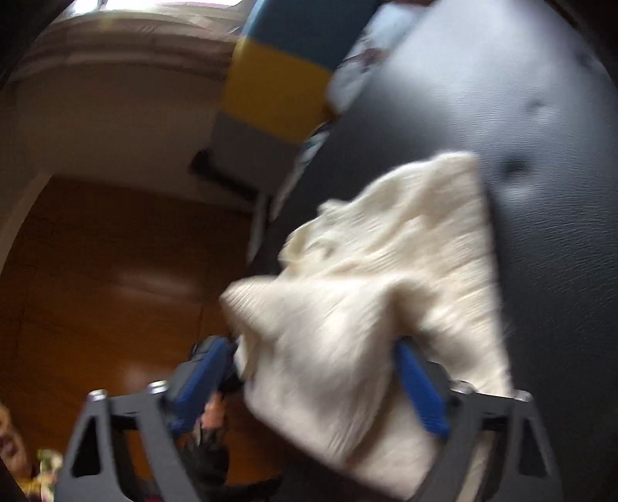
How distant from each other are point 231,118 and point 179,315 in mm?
1006

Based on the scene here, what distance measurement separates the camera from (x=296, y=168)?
0.866m

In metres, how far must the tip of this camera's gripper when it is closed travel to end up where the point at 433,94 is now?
0.242

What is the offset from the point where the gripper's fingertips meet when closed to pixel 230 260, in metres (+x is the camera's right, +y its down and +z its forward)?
(-0.472, -0.085, 1.241)

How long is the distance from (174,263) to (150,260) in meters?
0.148

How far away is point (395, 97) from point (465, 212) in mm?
210

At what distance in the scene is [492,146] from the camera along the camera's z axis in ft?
0.359

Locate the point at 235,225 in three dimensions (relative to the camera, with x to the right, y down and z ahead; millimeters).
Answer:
(-479, -276, 1478)

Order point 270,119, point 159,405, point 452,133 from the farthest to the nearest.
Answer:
point 270,119 → point 452,133 → point 159,405

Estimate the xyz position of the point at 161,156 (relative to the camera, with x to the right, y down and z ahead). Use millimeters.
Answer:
(-880, -667, 1099)

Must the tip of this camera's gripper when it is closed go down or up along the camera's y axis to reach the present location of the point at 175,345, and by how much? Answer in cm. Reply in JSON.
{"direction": "down", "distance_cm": 35.8}

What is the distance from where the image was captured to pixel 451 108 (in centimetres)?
14.3

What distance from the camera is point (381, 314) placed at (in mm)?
100

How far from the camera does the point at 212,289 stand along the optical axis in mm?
1245

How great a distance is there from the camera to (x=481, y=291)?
97 millimetres

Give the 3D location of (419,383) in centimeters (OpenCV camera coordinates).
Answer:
(4.1, 4.3, 7.4)

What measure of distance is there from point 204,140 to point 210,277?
31.31 inches

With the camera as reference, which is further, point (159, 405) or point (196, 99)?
point (196, 99)

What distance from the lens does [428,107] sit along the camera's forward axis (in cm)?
17.0

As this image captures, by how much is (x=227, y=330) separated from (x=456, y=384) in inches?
49.68

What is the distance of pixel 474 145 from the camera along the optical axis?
0.407 ft

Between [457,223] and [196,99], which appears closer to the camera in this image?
[457,223]

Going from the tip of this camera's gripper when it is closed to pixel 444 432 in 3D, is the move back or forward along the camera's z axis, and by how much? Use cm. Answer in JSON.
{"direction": "back", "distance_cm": 7.8}

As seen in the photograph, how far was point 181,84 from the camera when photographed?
80.0 centimetres

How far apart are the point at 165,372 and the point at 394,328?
124.8 centimetres

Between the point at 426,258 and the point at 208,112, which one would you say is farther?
the point at 208,112

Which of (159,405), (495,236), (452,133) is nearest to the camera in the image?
(159,405)
